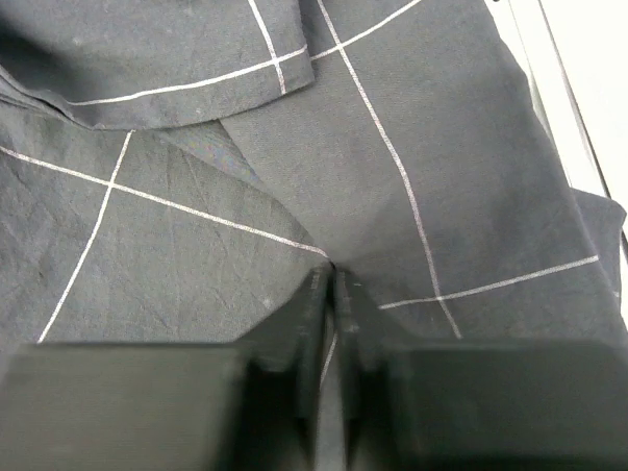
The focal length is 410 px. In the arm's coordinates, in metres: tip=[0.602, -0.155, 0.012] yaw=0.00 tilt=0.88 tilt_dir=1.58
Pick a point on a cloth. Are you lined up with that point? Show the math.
Cloth: at (216, 132)
Going straight down, the gripper lands at: (329, 276)
Error right in the picture ~ -0.038 m
Error up in the picture ~ 0.051 m
Picture right, in the arm's axes = (cos(yaw), sin(yaw)) = (cos(0.00), sin(0.00)) = (1.000, 0.000)
Picture up, in the arm's axes = (-sin(yaw), cos(yaw)) = (0.000, 1.000)
Move = error right * picture right + error up * picture up = -0.038 * (1.000, 0.000) + 0.051 * (0.000, 1.000) = (-0.038, 0.051) m
Target = tip + move = (0.602, -0.155) + (-0.038, 0.051) = (0.564, -0.104) m
Distance to move = sqrt((-0.038)**2 + 0.051**2) = 0.064 m
Lined up (within 0.02 m)? 0.064 >= 0.02, so no
